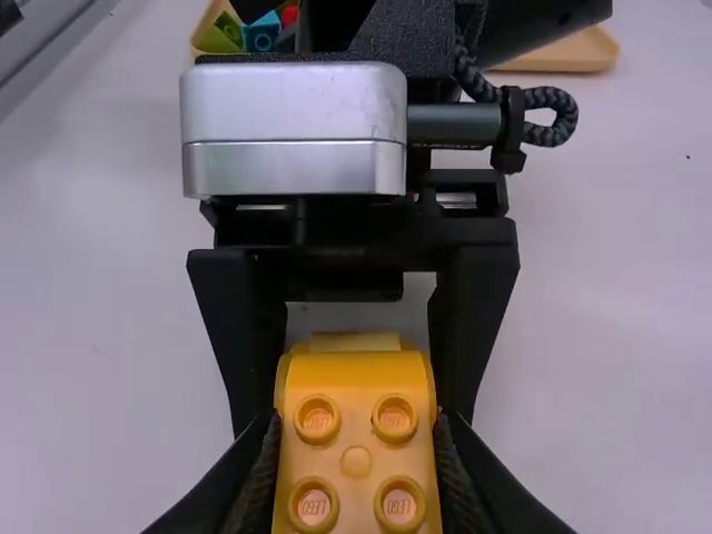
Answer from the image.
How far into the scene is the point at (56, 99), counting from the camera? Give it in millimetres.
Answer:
~334 mm
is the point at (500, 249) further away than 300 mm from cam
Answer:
no
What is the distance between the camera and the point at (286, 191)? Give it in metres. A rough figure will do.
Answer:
~0.08 m
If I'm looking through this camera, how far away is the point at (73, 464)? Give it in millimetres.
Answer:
~161 mm
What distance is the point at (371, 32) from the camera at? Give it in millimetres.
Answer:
~89 mm
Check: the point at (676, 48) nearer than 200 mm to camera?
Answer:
no
